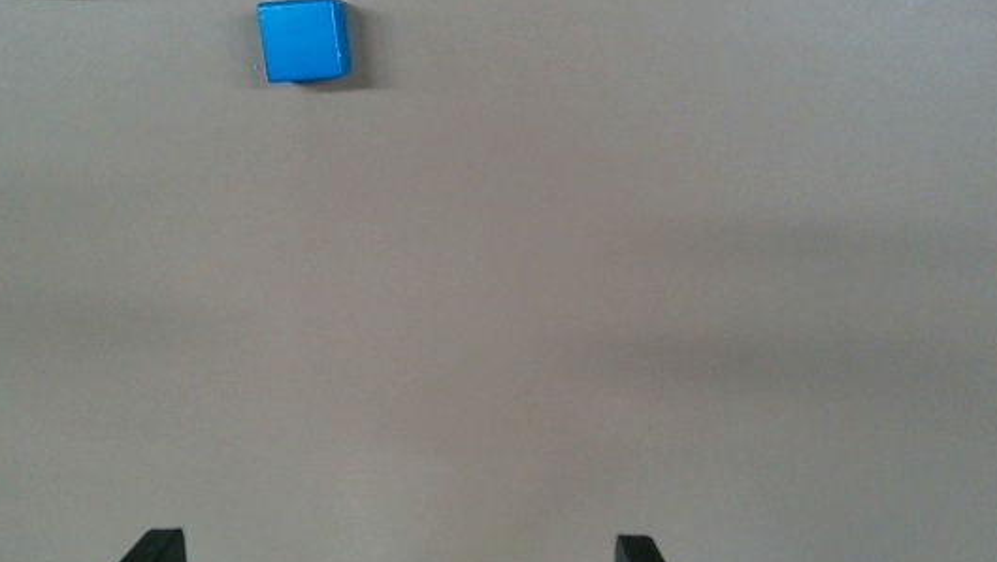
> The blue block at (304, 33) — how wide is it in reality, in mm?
Just about 54 mm.
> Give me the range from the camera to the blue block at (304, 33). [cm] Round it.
That's 47 cm.
